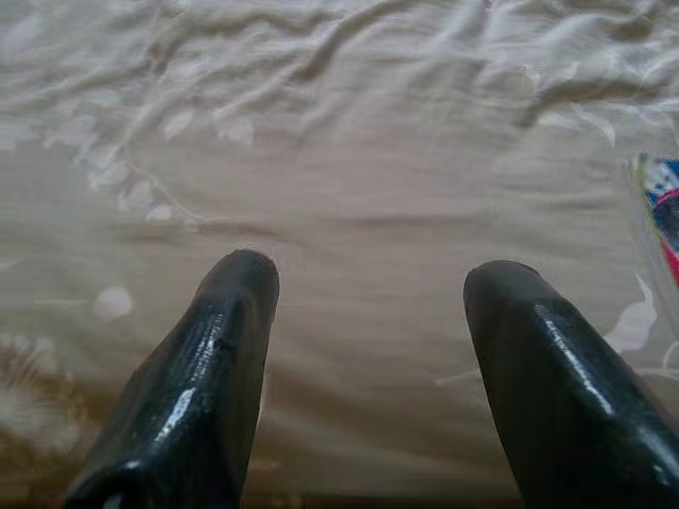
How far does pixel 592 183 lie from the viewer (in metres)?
0.300

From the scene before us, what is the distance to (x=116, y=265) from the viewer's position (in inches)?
10.03

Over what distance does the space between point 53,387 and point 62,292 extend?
5.3 centimetres

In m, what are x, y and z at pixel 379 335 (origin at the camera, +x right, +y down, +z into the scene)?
(0.023, 0.048, 0.247)

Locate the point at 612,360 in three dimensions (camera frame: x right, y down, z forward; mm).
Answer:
(40, 16, 62)

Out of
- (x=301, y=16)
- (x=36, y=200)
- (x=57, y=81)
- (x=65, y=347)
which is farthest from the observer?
(x=301, y=16)

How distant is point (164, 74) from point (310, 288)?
0.208 meters

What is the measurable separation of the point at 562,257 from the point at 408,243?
0.101 meters

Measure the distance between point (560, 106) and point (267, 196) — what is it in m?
0.242

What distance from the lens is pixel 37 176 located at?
0.278 meters

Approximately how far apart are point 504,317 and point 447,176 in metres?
0.231

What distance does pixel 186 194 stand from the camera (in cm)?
27.9

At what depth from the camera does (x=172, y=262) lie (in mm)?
258

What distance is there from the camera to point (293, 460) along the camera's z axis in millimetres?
246

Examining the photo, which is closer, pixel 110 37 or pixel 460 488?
pixel 460 488

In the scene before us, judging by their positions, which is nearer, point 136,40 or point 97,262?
point 97,262

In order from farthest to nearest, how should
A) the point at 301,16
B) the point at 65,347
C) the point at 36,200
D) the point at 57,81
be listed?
1. the point at 301,16
2. the point at 57,81
3. the point at 36,200
4. the point at 65,347

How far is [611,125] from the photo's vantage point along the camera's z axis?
328 millimetres

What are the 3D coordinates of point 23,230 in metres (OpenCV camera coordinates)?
(-0.194, -0.014, 0.261)

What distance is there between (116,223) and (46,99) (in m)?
0.124

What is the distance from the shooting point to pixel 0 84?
1.016ft

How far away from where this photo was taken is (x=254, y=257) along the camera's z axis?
0.316ft

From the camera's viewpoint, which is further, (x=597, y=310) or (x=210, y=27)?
(x=210, y=27)
